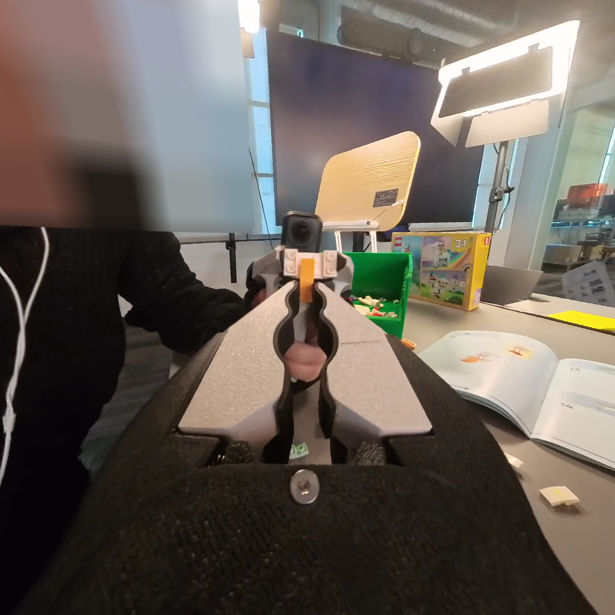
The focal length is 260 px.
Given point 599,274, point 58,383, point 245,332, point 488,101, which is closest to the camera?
point 245,332

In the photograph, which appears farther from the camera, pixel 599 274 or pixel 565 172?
pixel 565 172

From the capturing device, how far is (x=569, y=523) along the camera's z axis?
0.467 feet

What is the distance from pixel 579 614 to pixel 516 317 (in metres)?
0.52

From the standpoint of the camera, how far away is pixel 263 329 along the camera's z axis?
0.10 m

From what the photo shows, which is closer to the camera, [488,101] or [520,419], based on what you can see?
[520,419]

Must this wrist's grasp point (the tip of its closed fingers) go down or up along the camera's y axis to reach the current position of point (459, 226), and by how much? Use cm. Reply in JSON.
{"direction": "up", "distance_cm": 124.4}

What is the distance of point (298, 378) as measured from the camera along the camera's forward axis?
9.16 inches

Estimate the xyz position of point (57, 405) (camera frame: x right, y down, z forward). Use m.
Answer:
(-0.213, 0.083, 0.220)

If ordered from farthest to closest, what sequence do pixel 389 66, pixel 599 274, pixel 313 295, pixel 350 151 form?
1. pixel 599 274
2. pixel 389 66
3. pixel 350 151
4. pixel 313 295

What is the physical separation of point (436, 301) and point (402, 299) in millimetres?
241

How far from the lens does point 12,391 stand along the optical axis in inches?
7.17

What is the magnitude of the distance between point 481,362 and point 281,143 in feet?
5.32

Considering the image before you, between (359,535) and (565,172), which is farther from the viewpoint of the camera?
(565,172)

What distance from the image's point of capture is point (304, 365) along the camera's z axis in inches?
9.12

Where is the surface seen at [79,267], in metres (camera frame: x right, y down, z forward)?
(-0.211, -0.037, 0.239)

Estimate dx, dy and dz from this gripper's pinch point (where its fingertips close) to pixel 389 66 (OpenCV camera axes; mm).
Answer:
(501, -1469, 1431)

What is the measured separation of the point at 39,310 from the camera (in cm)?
20.2

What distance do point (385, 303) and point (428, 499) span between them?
1.702ft

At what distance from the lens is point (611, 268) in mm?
3976

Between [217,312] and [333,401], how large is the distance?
311 mm

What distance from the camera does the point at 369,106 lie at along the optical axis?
1.61m

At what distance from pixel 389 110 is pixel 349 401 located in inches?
83.21

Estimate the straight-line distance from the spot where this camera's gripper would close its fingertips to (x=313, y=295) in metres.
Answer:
0.03

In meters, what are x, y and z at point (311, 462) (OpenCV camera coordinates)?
(0.003, 0.110, 0.184)

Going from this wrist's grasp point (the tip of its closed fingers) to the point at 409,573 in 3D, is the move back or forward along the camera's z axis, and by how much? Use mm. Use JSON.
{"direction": "back", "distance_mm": 113}

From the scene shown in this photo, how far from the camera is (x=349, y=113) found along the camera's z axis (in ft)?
5.20
